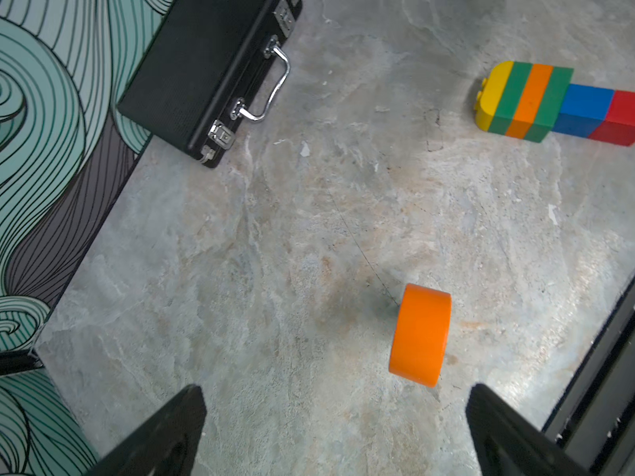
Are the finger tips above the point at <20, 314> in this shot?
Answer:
No.
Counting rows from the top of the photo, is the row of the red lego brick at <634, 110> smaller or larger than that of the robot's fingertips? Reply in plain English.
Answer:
The row number is smaller for the red lego brick at <634, 110>.
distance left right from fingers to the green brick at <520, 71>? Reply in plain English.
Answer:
204 mm right, more or less.
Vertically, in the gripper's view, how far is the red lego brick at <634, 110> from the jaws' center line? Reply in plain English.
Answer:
Moving 79 mm up aligns it.
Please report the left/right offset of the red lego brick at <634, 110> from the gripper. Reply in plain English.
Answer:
About 286 mm right, I think.
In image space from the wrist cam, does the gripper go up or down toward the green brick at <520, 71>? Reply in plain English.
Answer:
Up, in its own frame.
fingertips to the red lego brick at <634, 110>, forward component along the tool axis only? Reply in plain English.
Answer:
Close to 219 mm.
